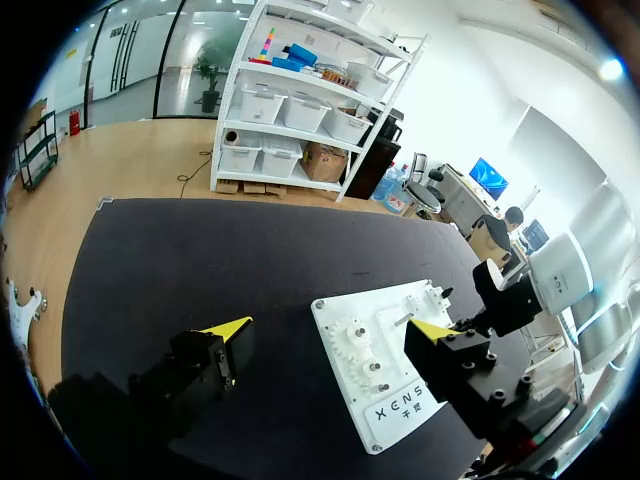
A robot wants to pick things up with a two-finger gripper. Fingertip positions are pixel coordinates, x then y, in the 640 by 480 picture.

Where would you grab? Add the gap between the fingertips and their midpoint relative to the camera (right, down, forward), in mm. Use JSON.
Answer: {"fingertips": [[357, 372], [388, 361]], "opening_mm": 58, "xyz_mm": [62, 172, 256]}

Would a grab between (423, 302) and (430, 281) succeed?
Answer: No

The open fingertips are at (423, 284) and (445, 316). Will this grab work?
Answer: No

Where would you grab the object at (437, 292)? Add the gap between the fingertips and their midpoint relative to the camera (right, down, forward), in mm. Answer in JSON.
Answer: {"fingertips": [[429, 287], [453, 305]], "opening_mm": 79, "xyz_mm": [242, 114, 401]}

